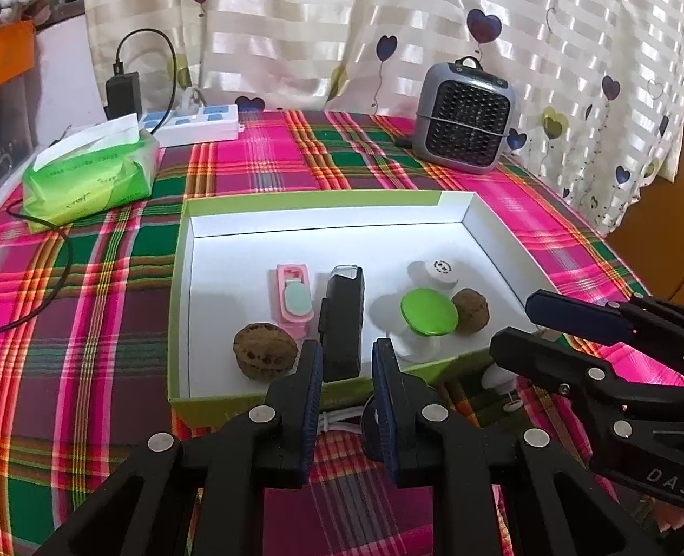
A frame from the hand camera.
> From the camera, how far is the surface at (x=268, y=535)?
Roughly 11.2 centimeters.
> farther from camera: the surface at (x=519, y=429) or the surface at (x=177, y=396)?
The surface at (x=519, y=429).
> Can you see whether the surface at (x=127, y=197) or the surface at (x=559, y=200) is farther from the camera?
The surface at (x=559, y=200).
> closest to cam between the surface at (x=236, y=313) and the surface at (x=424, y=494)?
The surface at (x=424, y=494).
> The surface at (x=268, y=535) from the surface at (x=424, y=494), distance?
Roughly 7.6 centimeters.
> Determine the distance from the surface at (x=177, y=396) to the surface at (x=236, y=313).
Roughly 7.2 centimeters.
